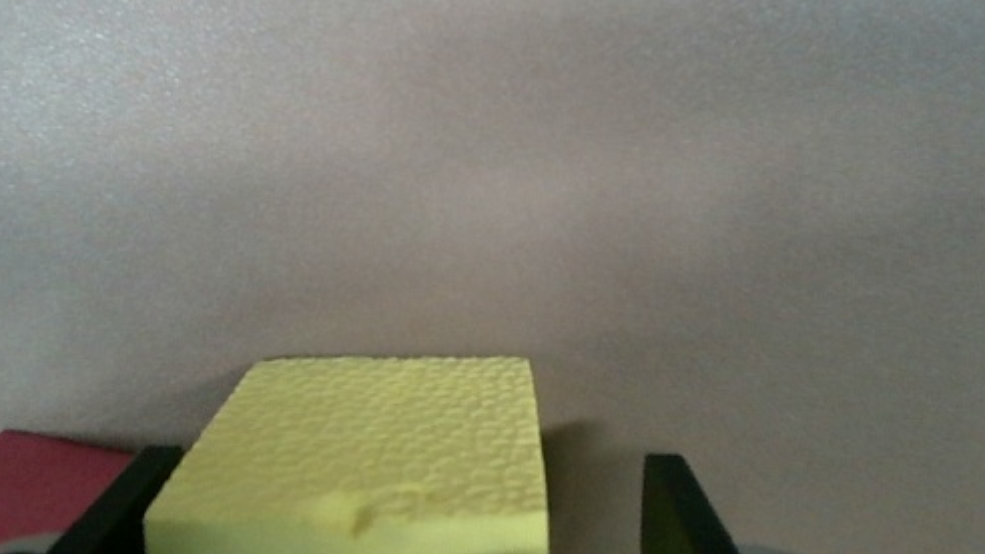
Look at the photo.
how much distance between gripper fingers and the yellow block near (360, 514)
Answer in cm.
approx. 5.4 centimetres

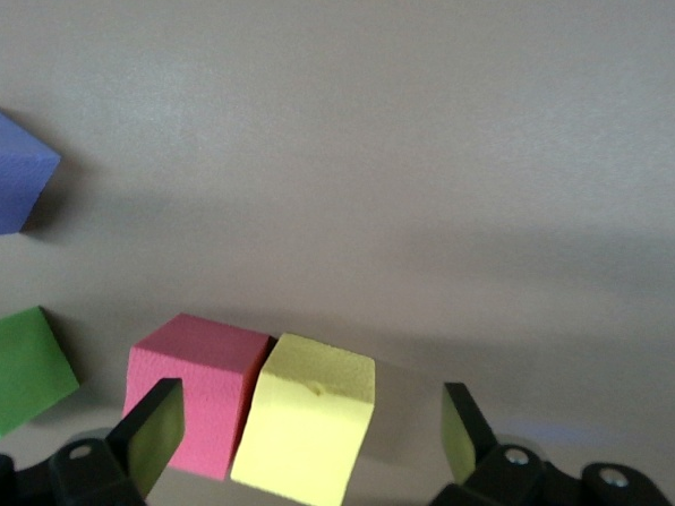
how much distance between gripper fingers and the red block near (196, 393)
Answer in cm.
approx. 8.5 centimetres

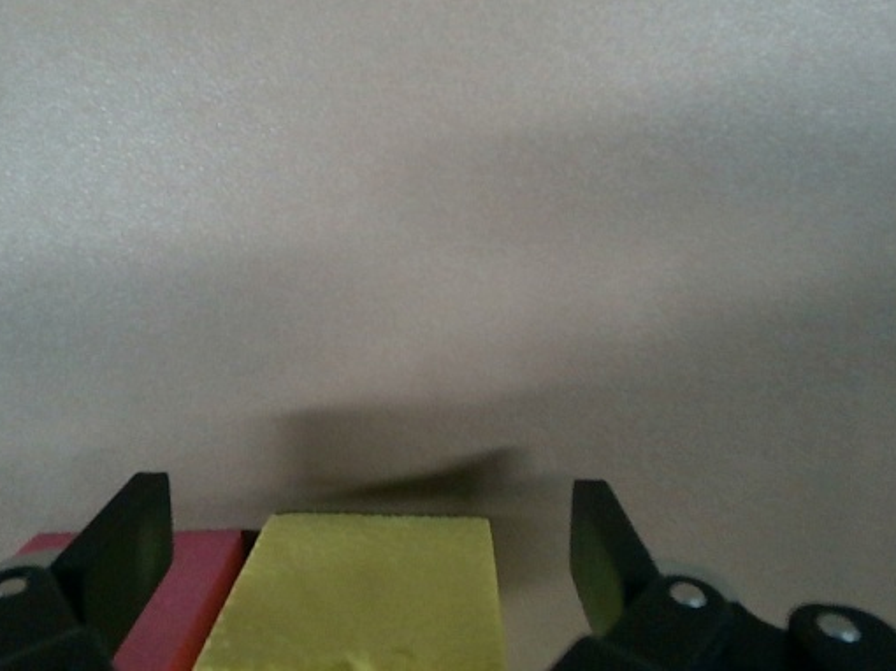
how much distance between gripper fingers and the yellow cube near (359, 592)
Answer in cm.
approx. 1.9 centimetres

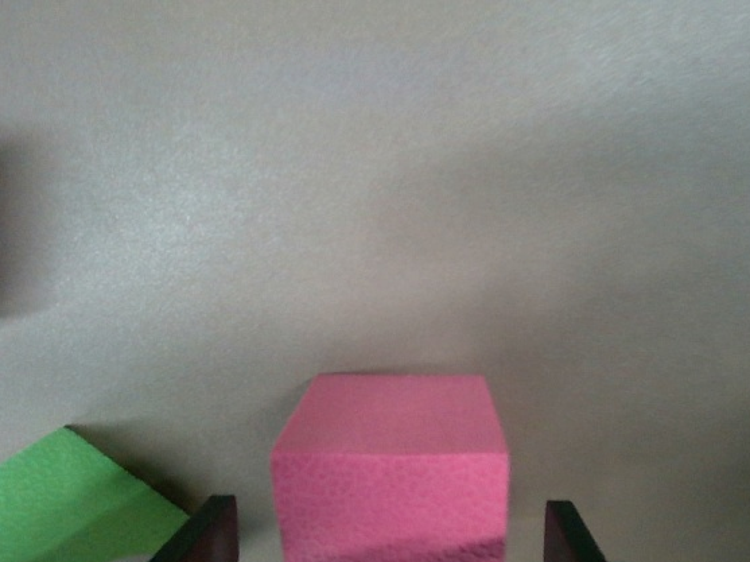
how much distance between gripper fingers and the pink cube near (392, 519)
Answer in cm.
approx. 3.6 centimetres

